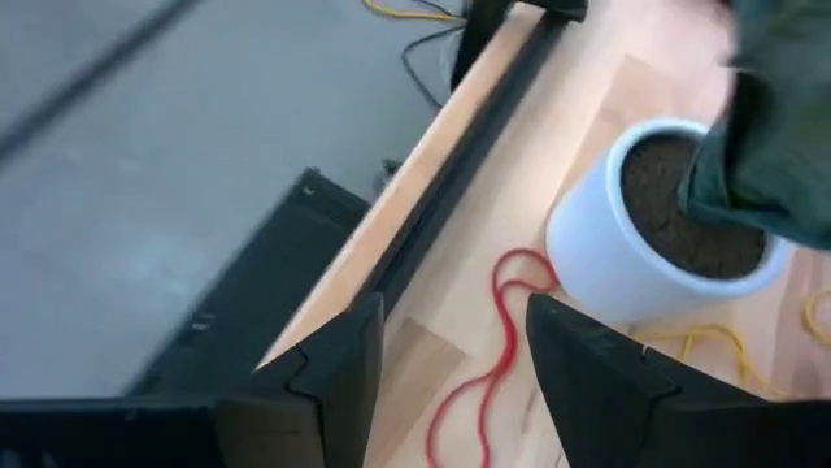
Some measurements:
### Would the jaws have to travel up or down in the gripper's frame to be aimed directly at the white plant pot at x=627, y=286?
Down

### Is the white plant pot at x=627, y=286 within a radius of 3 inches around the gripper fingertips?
No

